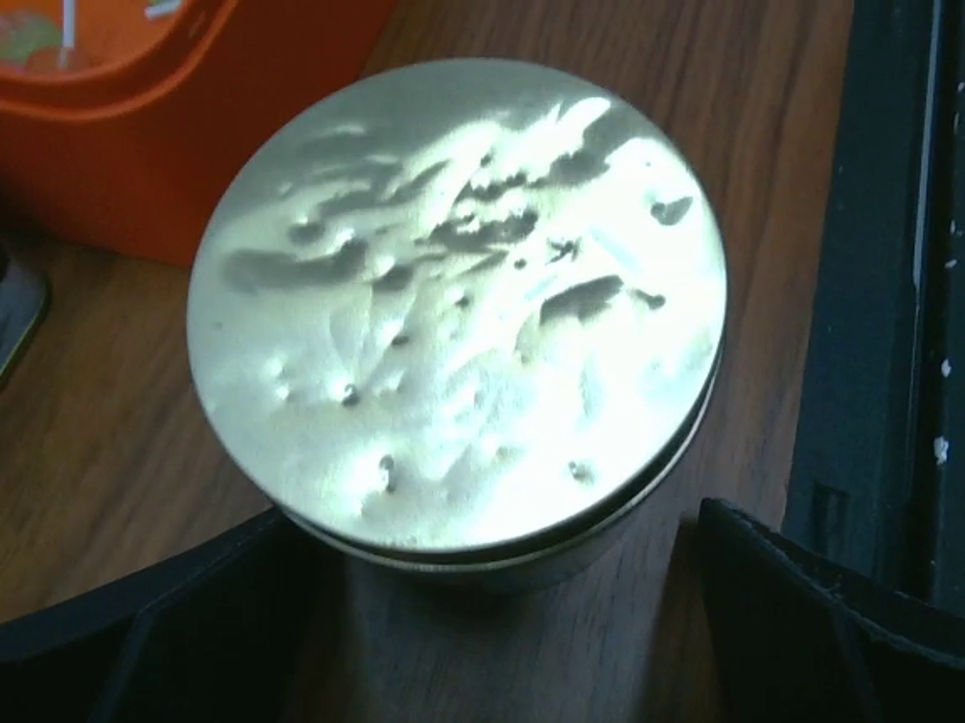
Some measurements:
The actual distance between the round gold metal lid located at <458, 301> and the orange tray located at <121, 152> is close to 10.1 cm.
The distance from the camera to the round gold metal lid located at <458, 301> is 9.5 cm.
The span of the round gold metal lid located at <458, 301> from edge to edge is 7.9 cm.
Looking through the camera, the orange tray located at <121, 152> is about 14.1 cm away.
